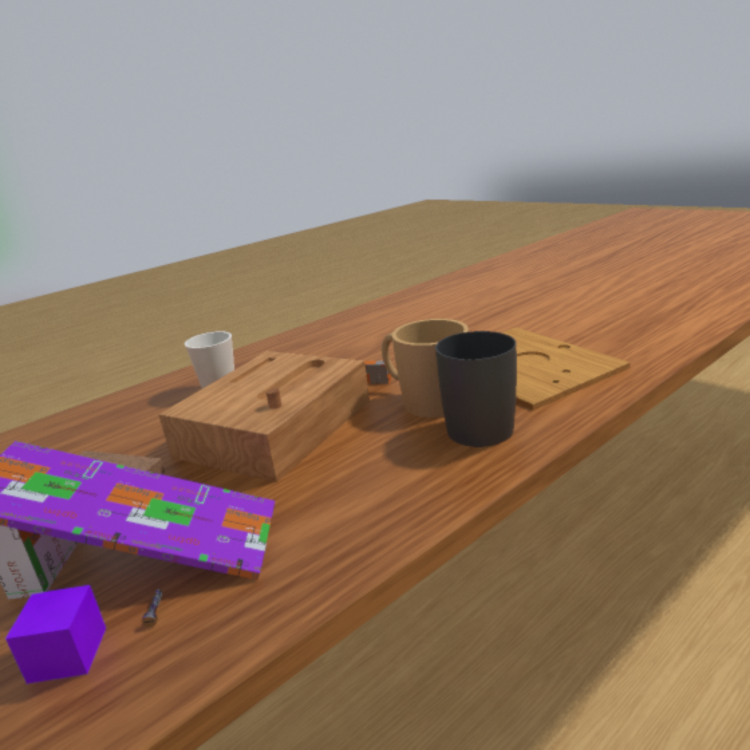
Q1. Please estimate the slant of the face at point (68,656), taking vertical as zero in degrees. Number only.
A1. 0

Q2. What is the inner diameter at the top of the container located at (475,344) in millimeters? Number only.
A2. 82

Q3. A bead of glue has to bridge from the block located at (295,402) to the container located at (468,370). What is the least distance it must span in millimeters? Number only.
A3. 121

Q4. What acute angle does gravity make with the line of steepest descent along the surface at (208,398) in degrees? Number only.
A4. 90

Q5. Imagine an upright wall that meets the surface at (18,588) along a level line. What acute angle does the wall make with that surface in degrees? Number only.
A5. 0

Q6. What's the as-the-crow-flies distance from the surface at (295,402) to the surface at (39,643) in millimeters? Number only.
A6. 334

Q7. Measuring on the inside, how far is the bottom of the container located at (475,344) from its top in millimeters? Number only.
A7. 98

